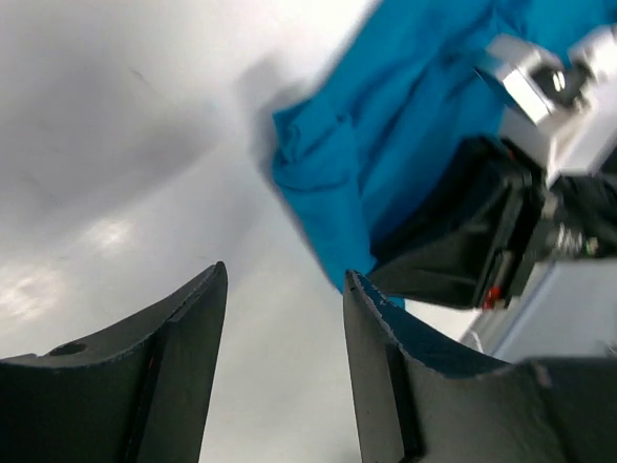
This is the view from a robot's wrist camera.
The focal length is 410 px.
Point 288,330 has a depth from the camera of 28 centimeters.
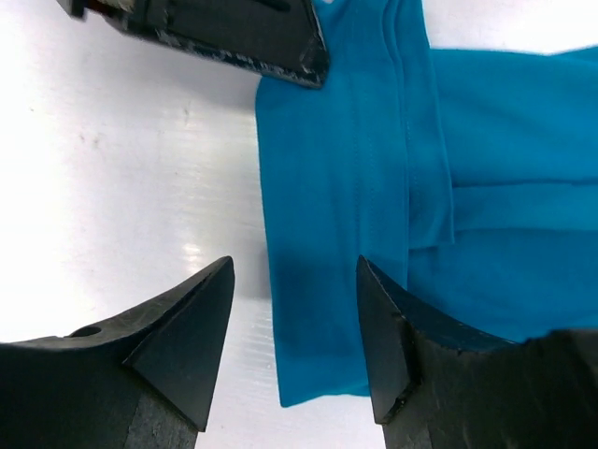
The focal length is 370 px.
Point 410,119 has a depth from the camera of 16 centimeters.
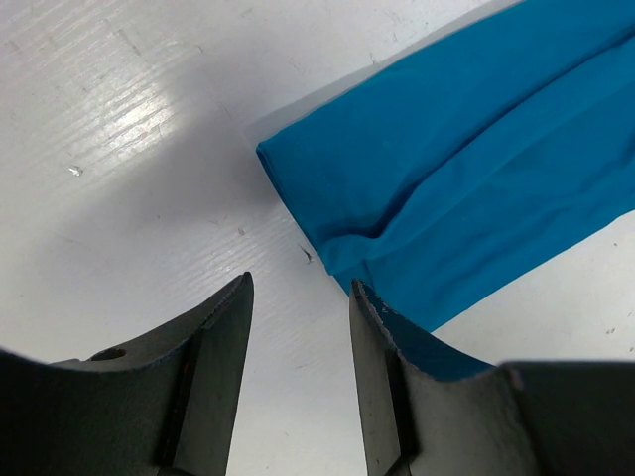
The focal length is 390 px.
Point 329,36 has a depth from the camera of 19 centimeters.
